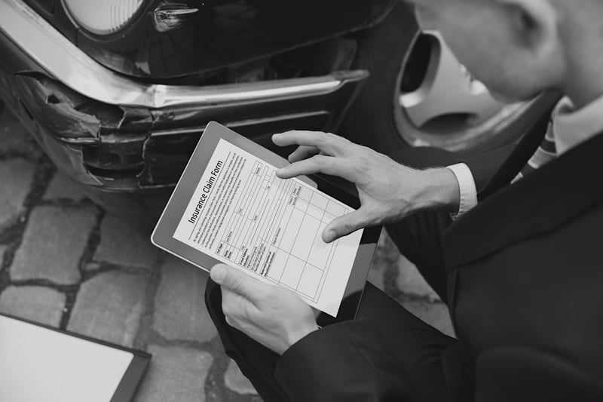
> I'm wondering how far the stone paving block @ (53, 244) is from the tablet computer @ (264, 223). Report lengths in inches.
18.0 in.
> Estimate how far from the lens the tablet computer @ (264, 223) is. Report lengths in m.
0.981 m.
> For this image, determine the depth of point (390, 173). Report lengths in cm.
102.1 cm.
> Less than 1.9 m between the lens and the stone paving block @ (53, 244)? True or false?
True.
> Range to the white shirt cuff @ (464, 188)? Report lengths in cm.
105.7 cm.
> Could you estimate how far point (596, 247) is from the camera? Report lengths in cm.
75.7 cm.
